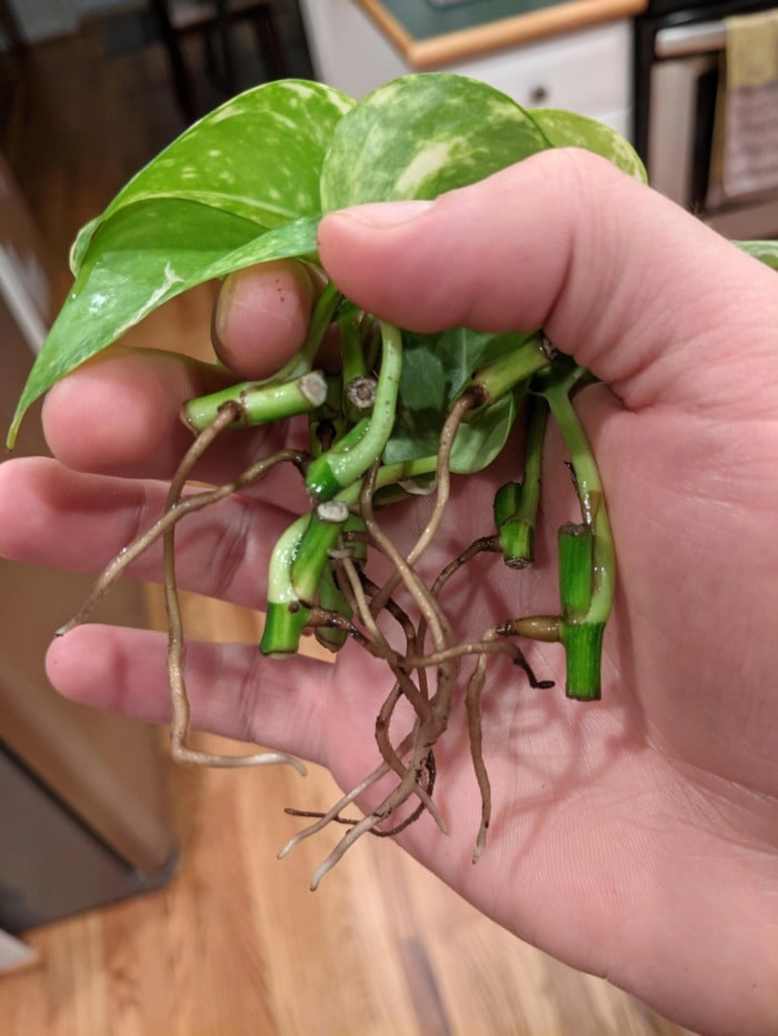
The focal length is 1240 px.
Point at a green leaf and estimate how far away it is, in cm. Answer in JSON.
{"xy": [150, 277], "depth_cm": 21.0}
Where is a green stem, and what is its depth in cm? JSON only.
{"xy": [601, 546], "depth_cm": 21.6}
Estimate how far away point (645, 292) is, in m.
0.202
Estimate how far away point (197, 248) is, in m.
0.218
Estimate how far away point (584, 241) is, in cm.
19.9
